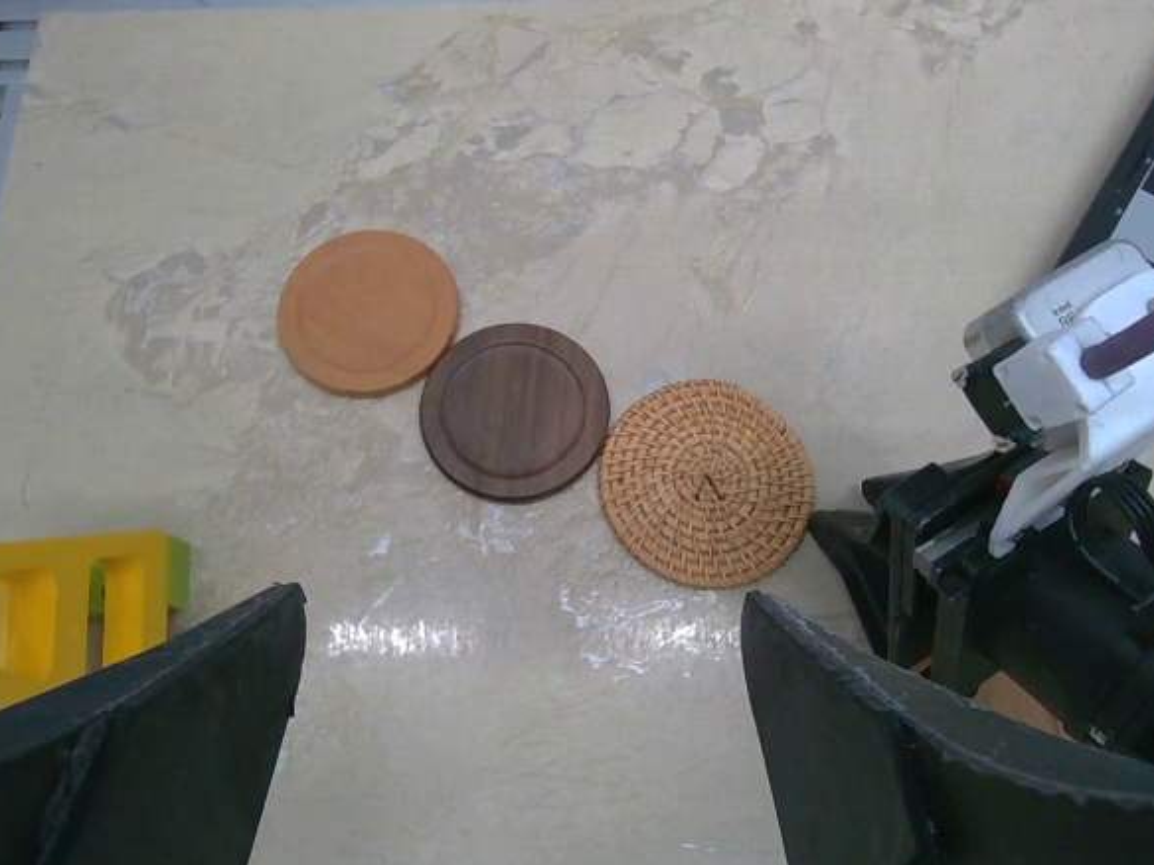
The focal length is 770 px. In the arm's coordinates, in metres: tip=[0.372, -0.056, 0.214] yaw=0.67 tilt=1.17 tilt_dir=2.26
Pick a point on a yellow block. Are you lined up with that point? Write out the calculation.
Yellow block: pixel (38, 615)
Going straight down, the gripper lands at: (554, 680)
Gap right in the image ≈ -0.166 m
Gap up in the image ≈ 0.014 m
Image right, in the arm's axes = (cos(yaw), sin(yaw)) = (cos(0.67), sin(0.67)) = (0.784, 0.621)
Image up, in the arm's axes = (-sin(yaw), cos(yaw)) = (-0.621, 0.784)
Move = gap right × image right + gap up × image up = -0.166 × (0.784, 0.621) + 0.014 × (-0.621, 0.784) = (-0.139, -0.092) m
Goal = tip + move = (0.372, -0.056) + (-0.139, -0.092) = (0.233, -0.148) m
Distance to move = √((-0.139)² + (-0.092)²) = 0.167 m
Lined up (within 0.02 m)? 0.167 ≥ 0.02, so no
